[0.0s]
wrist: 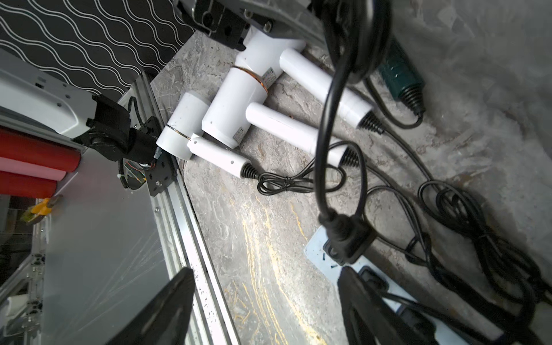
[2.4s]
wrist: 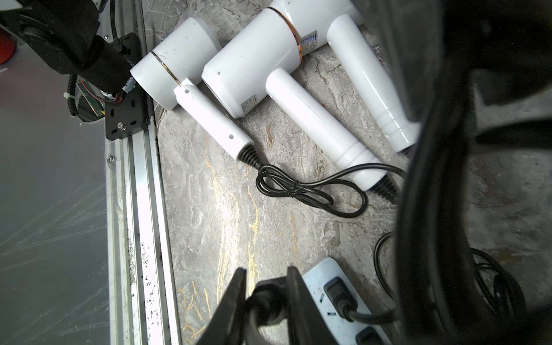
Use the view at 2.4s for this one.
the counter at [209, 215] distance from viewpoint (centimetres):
25
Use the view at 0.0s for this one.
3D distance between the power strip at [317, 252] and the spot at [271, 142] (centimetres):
17
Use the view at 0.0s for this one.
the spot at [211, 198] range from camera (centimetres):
35
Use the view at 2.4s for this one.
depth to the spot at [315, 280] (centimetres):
18
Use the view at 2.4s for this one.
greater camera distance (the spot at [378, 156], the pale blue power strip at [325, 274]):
spot at [378, 156]
